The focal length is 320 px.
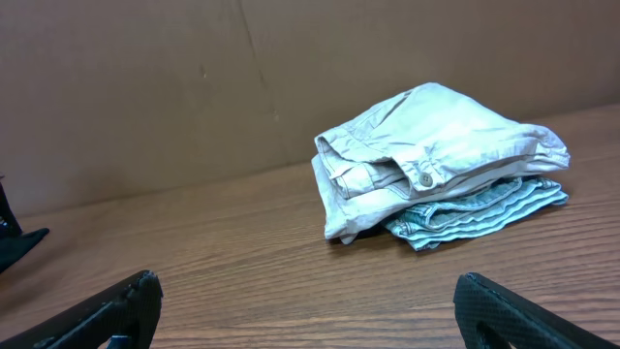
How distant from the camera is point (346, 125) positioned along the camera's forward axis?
0.520 meters

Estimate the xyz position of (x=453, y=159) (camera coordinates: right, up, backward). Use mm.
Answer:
(158, 15, -337)

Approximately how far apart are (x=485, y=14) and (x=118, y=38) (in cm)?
60.7

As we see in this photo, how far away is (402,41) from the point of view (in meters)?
0.517

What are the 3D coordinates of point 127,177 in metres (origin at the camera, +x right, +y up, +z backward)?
(-0.397, -0.010, -0.690)

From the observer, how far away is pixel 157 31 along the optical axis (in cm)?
52.5

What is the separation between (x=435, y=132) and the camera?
400mm

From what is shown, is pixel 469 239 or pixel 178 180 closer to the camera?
pixel 469 239

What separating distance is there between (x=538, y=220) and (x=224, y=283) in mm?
366

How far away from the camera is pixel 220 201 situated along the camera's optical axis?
58.7cm

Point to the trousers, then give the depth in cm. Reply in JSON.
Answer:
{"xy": [437, 145], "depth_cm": 36.2}

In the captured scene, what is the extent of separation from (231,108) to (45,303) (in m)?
0.409

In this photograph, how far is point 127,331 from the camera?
3.15 inches

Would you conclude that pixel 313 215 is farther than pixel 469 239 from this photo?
Yes

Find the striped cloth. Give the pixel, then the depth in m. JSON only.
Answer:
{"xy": [476, 210], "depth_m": 0.352}

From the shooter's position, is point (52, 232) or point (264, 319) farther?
point (52, 232)

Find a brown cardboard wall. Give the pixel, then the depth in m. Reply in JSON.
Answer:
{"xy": [194, 87], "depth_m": 0.572}

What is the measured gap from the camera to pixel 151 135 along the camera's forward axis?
63.0cm

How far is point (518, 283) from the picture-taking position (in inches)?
11.05

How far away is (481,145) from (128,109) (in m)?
0.603
